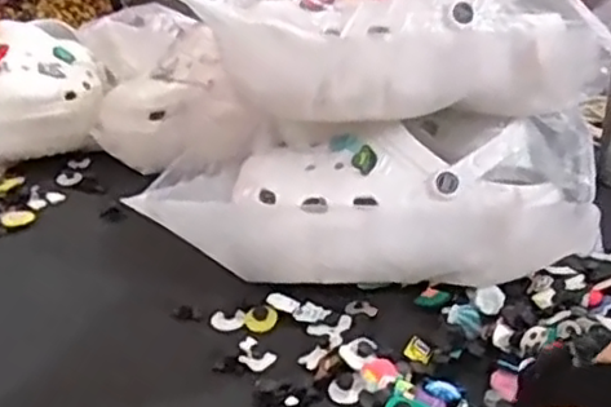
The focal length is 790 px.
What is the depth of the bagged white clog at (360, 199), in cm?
62.7
